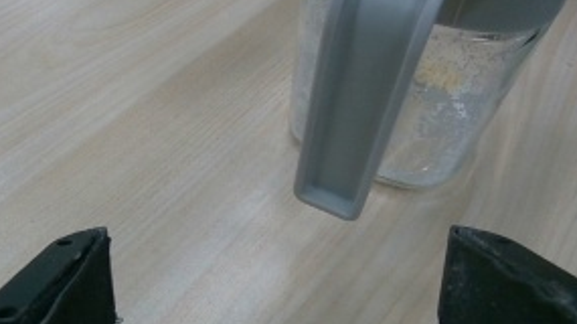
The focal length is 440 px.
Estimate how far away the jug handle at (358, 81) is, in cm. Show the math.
Actual span ≈ 2.2 cm
Edge pixels: (316, 65), (403, 99)
Span in pixels = √((403 - 316)² + (99 - 65)²) = 93 px
Depth = focal length × actual span / span in pixels = 440 × 2.2 / 93 = 10.4 cm
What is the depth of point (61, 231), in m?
0.16
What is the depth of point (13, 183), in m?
0.17
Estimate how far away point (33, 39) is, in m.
0.23
